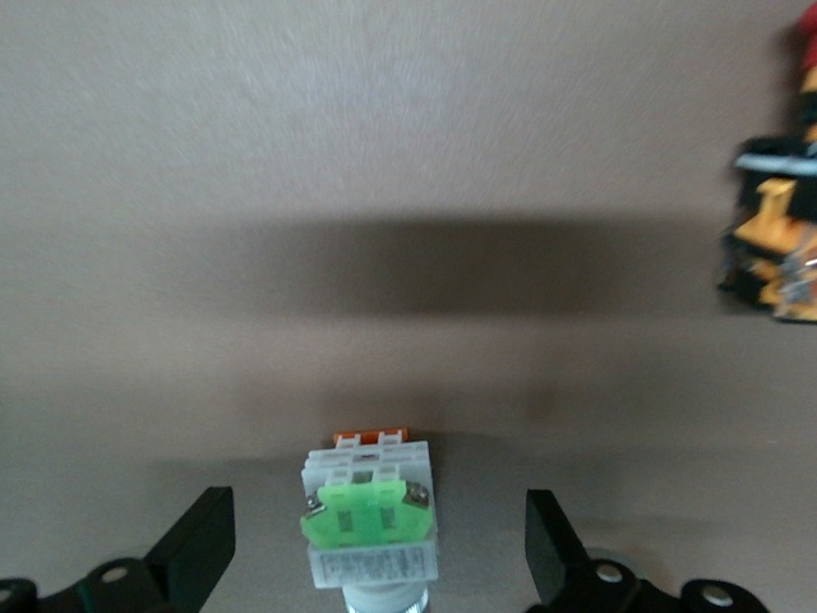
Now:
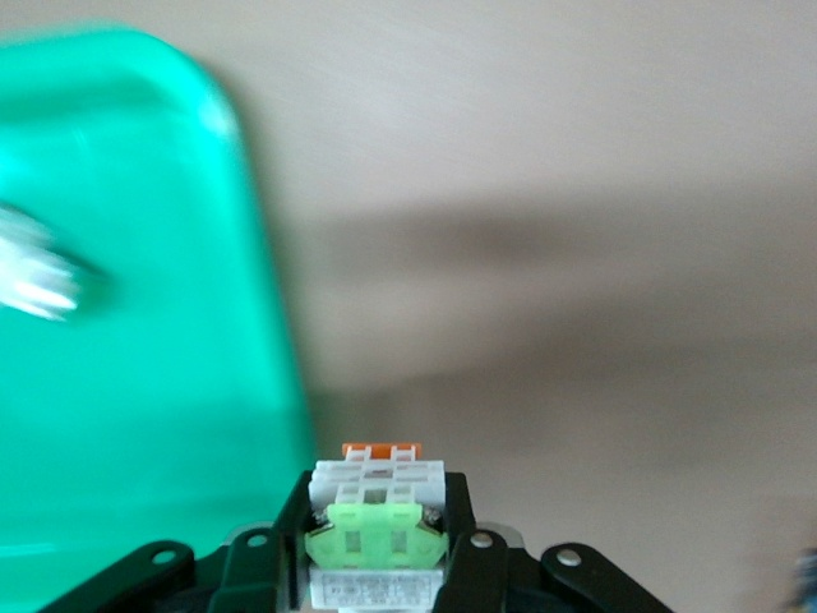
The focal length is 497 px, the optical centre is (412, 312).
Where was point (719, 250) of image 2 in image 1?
[480, 130]
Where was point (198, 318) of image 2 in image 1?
out of view
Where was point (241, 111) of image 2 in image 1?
out of view
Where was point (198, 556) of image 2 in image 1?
on the gripper
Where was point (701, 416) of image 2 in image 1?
[461, 402]
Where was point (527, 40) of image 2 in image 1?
out of view
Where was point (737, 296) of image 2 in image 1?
[509, 212]
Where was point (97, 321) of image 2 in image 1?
out of view
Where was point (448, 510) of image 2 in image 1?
on the gripper
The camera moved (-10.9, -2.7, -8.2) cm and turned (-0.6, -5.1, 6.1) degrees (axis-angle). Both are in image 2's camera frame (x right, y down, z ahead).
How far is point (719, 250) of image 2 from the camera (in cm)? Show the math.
Same point in image 1: (480, 130)
Lens distortion: small
Without the rotation = (480, 130) rotated by (0.6, 5.1, -6.1) degrees = (505, 113)
Disparity in x = 505 − 719 = -214 px
Pixels from centre = 505 − 412 = 93 px
Depth = (focal length × move right − pixels from centre × move ahead) ÷ disparity = (497 × (-10.9) − 93 × (-8.2)) ÷ (-214) = (-5417.3 − (-762.6)) ÷ (-214) = -4654.7 ÷ (-214) = 21.8 cm
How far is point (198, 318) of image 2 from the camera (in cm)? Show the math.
Same point in image 1: out of view, so can't triangulate
Depth by eye ≈ 23.6 cm
